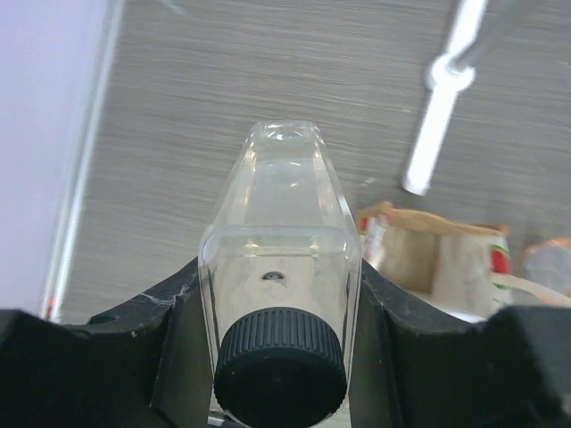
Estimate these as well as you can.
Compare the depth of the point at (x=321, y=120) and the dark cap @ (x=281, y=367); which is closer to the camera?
The dark cap @ (x=281, y=367)
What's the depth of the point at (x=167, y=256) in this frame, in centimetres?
53.0 centimetres
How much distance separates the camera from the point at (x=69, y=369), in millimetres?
48 millimetres
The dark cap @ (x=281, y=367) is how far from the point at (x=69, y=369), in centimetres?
5.2 centimetres
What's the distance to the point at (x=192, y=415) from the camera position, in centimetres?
10.1 centimetres
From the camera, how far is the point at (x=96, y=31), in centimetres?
55.3 centimetres
